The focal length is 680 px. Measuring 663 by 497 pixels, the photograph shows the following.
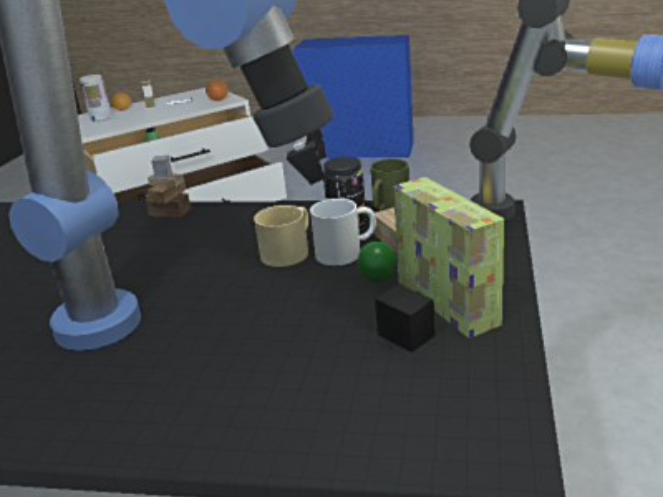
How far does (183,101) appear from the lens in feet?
7.78

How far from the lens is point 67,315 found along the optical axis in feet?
3.52

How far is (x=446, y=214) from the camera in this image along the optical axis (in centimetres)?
94.2

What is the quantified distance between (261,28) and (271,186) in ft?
4.99

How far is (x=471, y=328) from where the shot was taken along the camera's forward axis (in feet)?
3.18

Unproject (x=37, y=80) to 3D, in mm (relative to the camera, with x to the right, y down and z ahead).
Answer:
(-367, -211, 870)

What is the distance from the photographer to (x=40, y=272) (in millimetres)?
1288

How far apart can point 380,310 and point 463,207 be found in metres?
0.19

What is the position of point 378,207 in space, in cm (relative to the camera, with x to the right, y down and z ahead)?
(9.3, -8.0, 132.4)

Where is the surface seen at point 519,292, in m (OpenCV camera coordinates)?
(0.300, 0.070, 1.069)

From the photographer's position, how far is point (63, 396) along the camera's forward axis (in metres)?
0.95

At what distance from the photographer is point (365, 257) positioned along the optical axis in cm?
110.8

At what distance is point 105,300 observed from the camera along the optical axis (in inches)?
41.42

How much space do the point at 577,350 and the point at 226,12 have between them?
69.21 inches

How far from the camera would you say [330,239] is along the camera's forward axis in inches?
46.49

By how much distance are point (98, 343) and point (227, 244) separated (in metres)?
0.35
